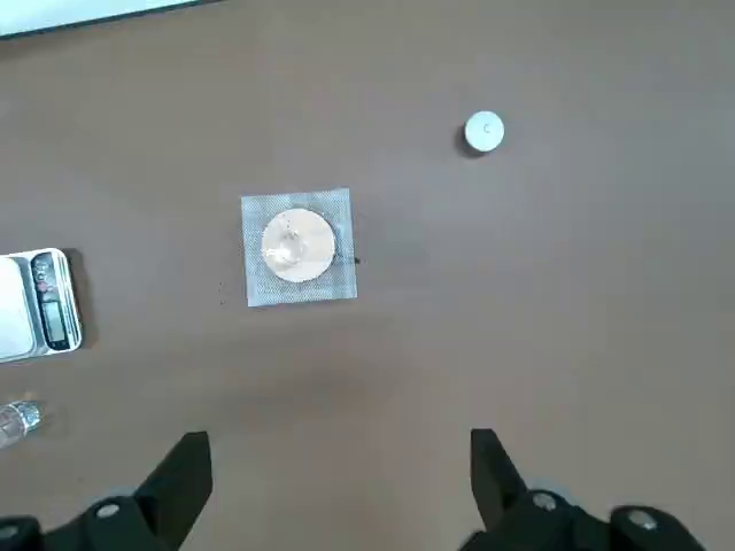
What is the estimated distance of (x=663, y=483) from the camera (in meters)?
0.64

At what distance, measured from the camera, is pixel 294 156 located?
2.061ft

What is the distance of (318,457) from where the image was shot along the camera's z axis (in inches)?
25.65

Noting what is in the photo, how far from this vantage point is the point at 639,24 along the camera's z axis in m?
0.61

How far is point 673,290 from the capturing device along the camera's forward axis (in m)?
0.63

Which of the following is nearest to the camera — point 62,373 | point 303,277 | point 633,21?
point 303,277

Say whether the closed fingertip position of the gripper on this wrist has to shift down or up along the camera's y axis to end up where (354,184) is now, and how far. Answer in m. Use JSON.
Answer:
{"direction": "up", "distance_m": 0.186}

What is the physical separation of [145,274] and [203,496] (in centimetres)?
58.2

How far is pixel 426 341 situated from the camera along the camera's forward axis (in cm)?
64.0

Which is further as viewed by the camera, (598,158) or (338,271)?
(598,158)

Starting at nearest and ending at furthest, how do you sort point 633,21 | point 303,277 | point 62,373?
1. point 303,277
2. point 633,21
3. point 62,373

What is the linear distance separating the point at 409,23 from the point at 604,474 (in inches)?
27.77

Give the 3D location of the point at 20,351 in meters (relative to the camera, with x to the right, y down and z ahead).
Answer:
(-0.484, 0.103, 0.612)

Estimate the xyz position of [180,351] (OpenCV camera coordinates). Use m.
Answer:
(-0.274, 0.109, 0.646)

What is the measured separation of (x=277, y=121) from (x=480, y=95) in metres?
0.29

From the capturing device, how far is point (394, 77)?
620 mm

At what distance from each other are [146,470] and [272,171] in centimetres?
47.9

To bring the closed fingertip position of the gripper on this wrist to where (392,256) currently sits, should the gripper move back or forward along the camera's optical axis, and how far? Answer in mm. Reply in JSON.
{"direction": "forward", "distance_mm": 478}

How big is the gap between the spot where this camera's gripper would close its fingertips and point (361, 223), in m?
0.49

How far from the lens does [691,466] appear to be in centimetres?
64.2

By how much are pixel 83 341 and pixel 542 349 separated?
0.67 m

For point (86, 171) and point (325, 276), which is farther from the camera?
point (86, 171)

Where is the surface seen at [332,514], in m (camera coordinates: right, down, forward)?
(-0.054, 0.352, 0.656)

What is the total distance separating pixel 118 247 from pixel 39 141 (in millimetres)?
188

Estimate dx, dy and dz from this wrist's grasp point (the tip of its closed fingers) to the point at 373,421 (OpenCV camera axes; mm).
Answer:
(16, 156, 492)

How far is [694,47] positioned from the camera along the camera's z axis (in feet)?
2.00

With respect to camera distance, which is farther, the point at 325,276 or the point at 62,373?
the point at 62,373
